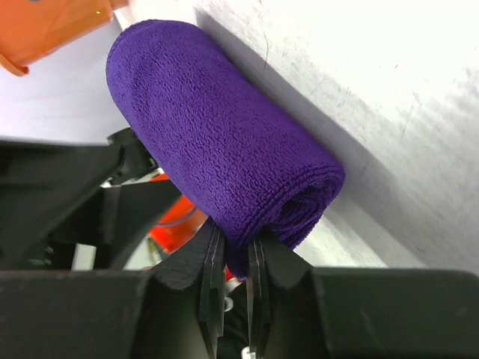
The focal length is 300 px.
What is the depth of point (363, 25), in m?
0.08
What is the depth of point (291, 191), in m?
0.11
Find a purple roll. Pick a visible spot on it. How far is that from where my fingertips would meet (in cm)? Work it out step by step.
Where the fingertips would meet: pixel (232, 215), depth ≈ 14.9 cm
Purple roll: pixel (218, 134), depth ≈ 12.1 cm
Ahead = object depth - fingertip depth = 12.1 - 14.9 = -2.8 cm
Right of the fingertips ≈ -0.5 cm
Down from the fingertips ≈ -3.7 cm
Straight-line distance = √(ahead² + right² + down²) = √((-2.8)² + (-0.5)² + (-3.7)²) = 4.7 cm
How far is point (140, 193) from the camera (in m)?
0.24
